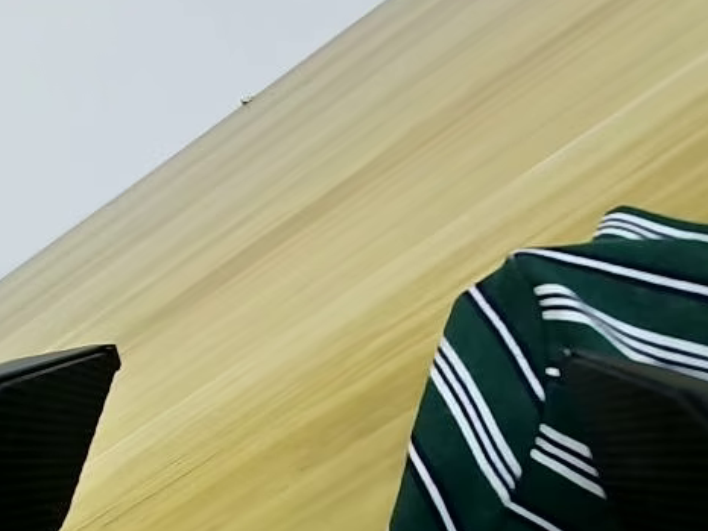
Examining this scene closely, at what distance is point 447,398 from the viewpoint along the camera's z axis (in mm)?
115

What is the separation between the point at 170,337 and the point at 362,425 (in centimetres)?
17.1

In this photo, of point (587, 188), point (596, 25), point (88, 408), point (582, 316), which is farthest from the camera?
point (596, 25)

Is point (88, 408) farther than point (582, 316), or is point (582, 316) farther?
point (582, 316)

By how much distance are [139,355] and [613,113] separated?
29.6 cm

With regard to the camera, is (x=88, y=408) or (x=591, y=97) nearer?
(x=88, y=408)

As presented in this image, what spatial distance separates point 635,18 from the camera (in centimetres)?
29.4

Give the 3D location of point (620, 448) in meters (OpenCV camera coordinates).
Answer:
(0.042, 0.029, 0.073)

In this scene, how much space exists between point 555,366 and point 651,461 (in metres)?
0.040

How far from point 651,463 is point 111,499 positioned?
0.210m

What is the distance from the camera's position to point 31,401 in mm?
63

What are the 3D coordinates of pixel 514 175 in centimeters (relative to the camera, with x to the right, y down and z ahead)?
(7.7, -4.3, 23.7)

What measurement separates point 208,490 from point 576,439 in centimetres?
13.8

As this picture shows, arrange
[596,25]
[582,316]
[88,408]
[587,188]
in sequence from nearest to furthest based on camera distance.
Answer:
[88,408], [582,316], [587,188], [596,25]

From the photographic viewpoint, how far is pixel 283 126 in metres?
0.504

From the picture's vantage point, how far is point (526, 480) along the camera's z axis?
0.092 m

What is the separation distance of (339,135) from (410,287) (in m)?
0.241

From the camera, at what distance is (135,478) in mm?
194

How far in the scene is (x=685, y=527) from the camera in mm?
61

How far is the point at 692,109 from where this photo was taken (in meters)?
0.210

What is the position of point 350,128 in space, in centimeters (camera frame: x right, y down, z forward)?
(-0.4, -11.7, 41.0)

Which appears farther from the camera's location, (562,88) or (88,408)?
(562,88)

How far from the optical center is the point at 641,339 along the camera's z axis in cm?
12.0
